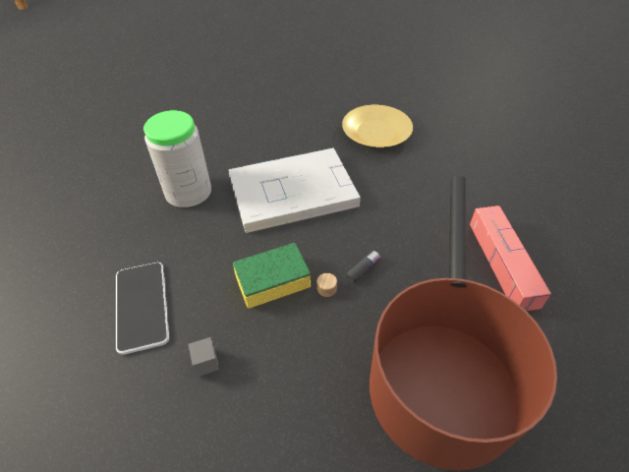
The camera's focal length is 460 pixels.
[request] what's the real distance the sponge at 271,274 to the spot at pixel 490,465
[reply] 37.6 cm
[request] Between the jar at 178,157 and the plate at 377,125, what's the distance?
[reply] 44.4 cm
[request] How far is the spot at pixel 471,406 from me, looking through this camera?
[reply] 59.1 cm
[request] what depth is the jar at 178,157 at
[reply] 74.5 cm
[request] What distance separates the spot at pixel 72,444 from the box at 509,259?
[reply] 64.9 cm
[request] Who's closer to the camera, the box at 509,259 or the plate at 377,125?
[reply] The box
[request] does the spot at pixel 508,422 sit closer to the lens than the sponge at 271,274 does
Write 1 for yes and 0 for no.
[reply] 1
